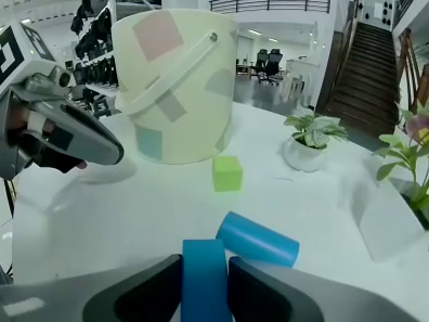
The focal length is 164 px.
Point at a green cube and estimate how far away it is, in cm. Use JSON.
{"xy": [227, 173], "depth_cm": 17.1}
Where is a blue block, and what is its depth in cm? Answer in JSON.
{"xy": [206, 284], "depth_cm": 9.7}
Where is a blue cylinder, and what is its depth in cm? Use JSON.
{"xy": [258, 240], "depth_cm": 11.3}
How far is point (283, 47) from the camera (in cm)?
378.6
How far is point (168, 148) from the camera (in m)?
0.21
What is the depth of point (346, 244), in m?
0.13
